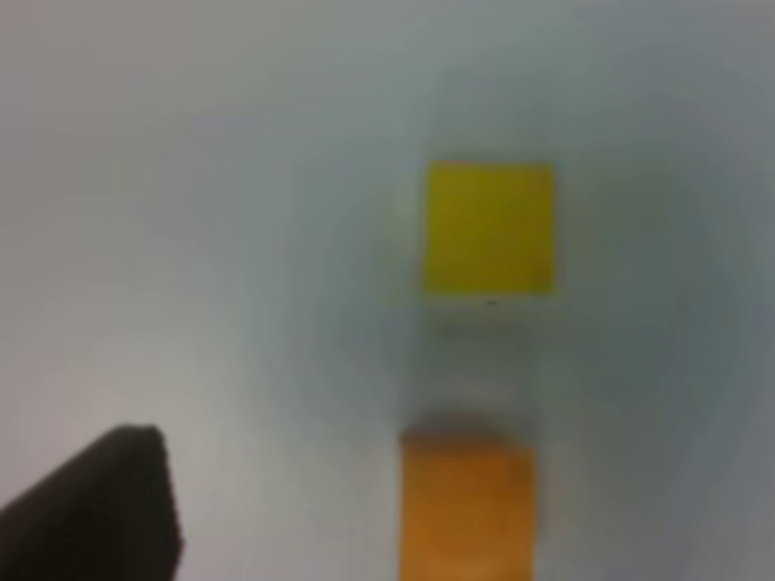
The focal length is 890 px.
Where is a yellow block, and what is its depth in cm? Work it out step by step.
Location: (489, 224)
Edges: (489, 163), (489, 294)
Apparent span = 294 - 163 = 131 px
Actual span ≈ 4.0 cm
Depth = focal length * actual span / apparent span = 890 * 4.0 / 131 = 27.2 cm
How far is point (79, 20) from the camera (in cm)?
30.5
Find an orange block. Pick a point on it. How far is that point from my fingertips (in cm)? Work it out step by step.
Where the fingertips would meet: at (505, 466), depth ≈ 12.0 cm
Orange block: at (469, 489), depth ≈ 26.5 cm
Ahead = object depth - fingertip depth = 26.5 - 12.0 = 14.5 cm
Right of the fingertips ≈ -0.5 cm
Down from the fingertips ≈ 4.4 cm
Total distance = sqrt(ahead^2 + right^2 + down^2) = sqrt(14.5^2 + (-0.5)^2 + 4.4^2) = 15.2 cm
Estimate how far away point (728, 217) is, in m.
0.32
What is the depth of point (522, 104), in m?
0.32
